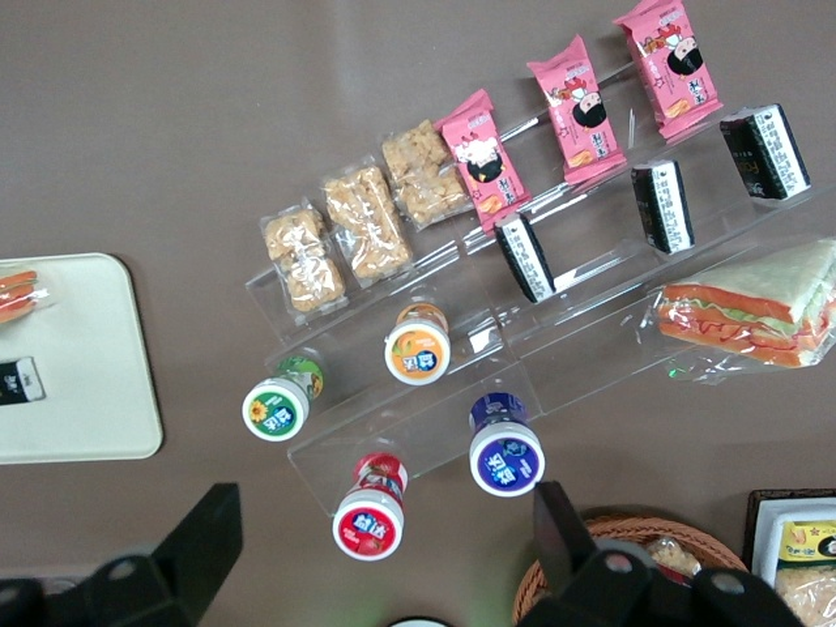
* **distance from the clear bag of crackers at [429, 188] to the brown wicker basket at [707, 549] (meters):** 0.52
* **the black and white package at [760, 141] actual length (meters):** 0.08
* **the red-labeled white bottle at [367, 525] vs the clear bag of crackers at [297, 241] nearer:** red-labeled white bottle
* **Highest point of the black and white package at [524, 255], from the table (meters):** 0.14
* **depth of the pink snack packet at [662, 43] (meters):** 0.45
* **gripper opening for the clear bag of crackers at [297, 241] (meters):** 0.06
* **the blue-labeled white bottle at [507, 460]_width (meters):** 0.05
